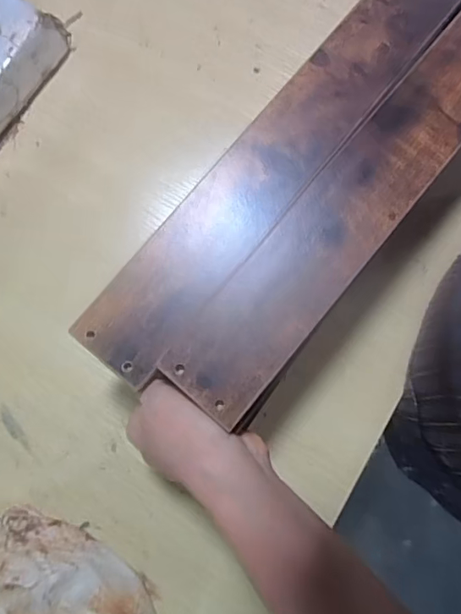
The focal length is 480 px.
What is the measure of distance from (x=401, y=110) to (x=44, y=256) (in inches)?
13.78

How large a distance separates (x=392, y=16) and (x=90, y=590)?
49.8 cm

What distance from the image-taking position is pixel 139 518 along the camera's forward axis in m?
0.446

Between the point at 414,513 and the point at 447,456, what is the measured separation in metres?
1.072

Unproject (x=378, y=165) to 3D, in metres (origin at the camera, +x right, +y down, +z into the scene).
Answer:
(0.099, -0.096, 0.310)

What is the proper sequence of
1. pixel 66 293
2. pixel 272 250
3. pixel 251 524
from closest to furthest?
pixel 251 524 < pixel 272 250 < pixel 66 293

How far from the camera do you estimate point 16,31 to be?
42.8 cm

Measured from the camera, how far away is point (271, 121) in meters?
0.331

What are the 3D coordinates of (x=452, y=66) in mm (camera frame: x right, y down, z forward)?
(156, -170, 316)

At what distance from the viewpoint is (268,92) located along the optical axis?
48.0 cm

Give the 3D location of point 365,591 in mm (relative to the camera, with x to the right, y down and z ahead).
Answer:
(71, 146, 270)

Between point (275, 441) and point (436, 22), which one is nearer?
point (436, 22)

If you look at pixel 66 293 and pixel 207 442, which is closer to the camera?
pixel 207 442

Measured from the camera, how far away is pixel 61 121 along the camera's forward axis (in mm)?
485

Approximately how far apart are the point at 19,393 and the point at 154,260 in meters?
0.220

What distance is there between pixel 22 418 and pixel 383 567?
114.9 centimetres

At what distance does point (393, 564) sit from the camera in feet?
4.239

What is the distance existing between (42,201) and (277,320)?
0.987ft

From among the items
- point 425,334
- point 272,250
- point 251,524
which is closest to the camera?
point 251,524

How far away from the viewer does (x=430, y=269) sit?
45.8 cm

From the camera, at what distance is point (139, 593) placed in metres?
0.421

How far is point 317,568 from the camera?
271 mm

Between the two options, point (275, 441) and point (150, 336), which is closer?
point (150, 336)
